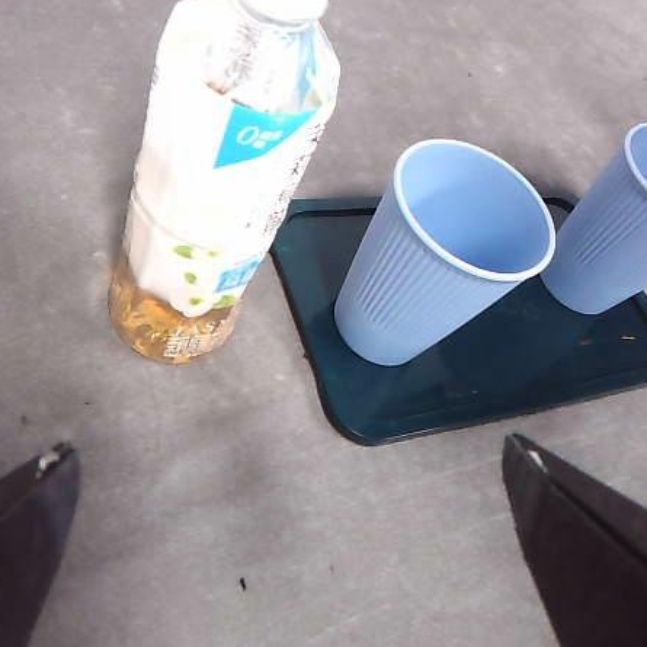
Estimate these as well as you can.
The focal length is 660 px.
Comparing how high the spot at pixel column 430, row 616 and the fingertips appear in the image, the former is lower.
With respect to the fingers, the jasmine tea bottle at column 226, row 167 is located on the left.
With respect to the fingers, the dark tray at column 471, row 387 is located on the right.
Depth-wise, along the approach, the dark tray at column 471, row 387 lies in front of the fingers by 23.4 centimetres.
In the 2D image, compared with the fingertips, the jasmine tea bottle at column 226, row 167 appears higher.
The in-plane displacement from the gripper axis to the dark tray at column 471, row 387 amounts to 10.2 centimetres to the right and 11.0 centimetres down.
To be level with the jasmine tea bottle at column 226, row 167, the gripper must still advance 11.8 centimetres.
